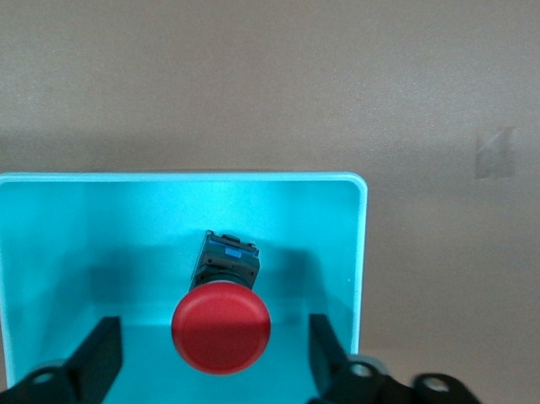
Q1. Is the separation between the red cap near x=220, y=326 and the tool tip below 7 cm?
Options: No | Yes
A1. Yes

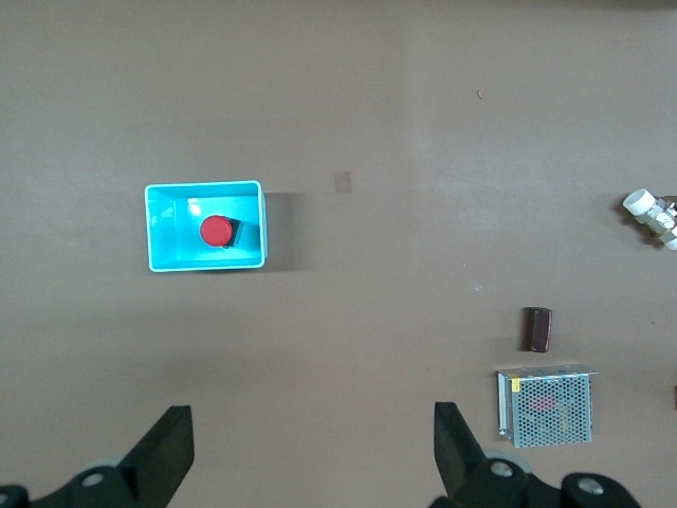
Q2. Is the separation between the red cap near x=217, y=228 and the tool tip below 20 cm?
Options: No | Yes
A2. No

